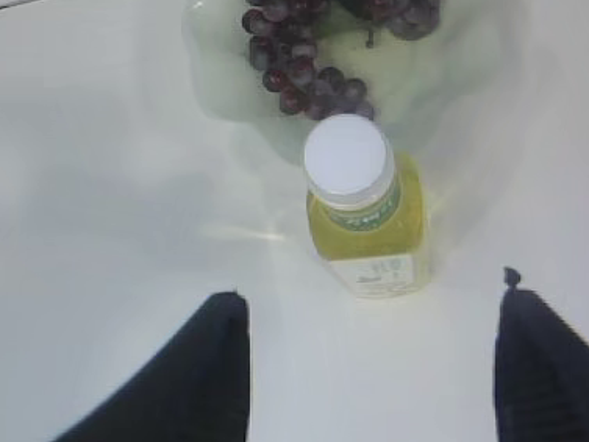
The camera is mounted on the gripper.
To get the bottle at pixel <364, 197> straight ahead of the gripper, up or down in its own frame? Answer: down
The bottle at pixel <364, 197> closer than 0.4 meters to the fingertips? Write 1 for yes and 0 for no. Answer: 1
